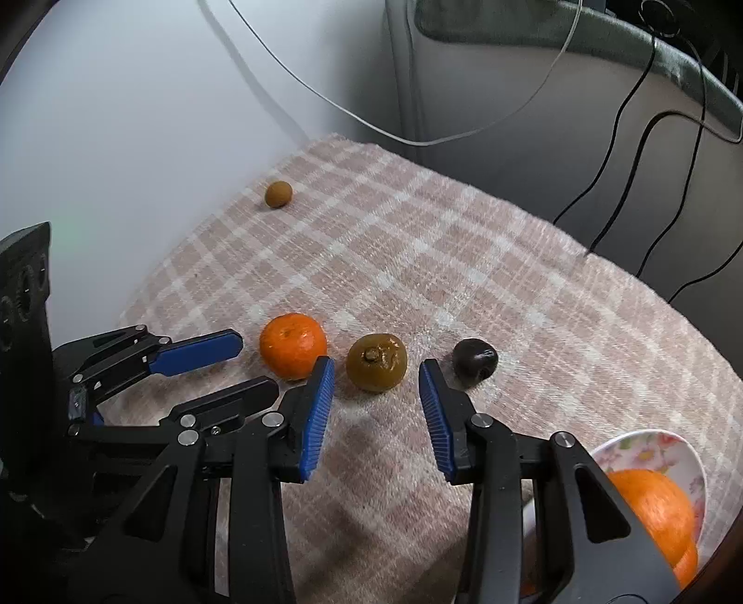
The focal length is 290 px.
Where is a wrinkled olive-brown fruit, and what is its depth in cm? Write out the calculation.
Pixel: (377, 357)
Opposite edges: (346, 363), (407, 363)
Size in the image = 407 - 346 = 61 px
True size ≈ 3.2 cm
Depth = focal length · true size / size in the image = 290 · 3.2 / 61 = 15.2 cm
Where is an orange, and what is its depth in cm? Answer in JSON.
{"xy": [292, 340], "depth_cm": 14.5}
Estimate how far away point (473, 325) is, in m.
0.167
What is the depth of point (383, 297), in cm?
18.8
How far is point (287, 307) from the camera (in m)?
0.192
